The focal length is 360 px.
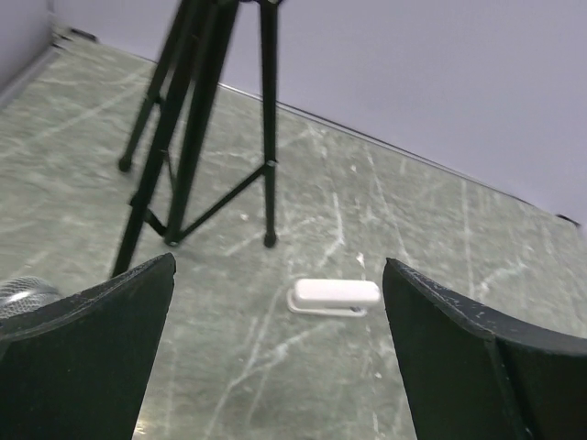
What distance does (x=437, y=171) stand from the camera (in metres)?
0.751

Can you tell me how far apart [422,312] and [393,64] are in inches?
24.77

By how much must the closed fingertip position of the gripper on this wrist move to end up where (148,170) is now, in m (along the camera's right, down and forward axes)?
(-0.092, -0.053, 0.094)

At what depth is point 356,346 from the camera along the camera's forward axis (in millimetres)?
430

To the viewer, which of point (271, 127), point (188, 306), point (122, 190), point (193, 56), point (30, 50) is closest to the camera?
point (193, 56)

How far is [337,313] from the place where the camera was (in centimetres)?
44.1

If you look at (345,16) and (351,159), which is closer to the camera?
(345,16)

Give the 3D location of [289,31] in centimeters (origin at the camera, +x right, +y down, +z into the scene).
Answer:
(-0.5, -32.5, 60.8)

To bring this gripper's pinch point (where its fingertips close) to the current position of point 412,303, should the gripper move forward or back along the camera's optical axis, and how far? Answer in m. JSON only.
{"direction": "back", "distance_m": 0.037}

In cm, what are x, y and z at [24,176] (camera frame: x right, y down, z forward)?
(-30.4, -5.2, 40.2)

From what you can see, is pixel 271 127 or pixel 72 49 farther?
pixel 72 49

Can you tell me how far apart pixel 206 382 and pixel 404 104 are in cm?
59.7

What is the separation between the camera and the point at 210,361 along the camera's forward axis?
35.8 centimetres

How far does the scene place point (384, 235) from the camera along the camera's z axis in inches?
22.41

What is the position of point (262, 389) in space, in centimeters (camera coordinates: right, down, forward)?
(-3.0, 16.9, 36.1)

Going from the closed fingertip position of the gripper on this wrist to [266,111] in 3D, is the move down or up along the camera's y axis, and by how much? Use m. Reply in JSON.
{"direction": "up", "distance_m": 0.108}

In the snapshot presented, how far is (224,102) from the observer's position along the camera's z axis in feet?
2.043

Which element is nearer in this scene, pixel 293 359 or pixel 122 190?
pixel 293 359

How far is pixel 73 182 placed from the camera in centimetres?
42.0

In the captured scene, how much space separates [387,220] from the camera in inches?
23.40

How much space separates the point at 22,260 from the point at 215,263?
0.626 ft

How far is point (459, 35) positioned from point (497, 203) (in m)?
0.364

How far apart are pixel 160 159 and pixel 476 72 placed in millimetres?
614

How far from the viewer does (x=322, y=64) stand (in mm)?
647

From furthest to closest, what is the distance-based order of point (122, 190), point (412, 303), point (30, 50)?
1. point (30, 50)
2. point (122, 190)
3. point (412, 303)

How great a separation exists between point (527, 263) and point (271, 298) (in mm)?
532

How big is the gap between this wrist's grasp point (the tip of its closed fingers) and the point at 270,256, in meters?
0.316
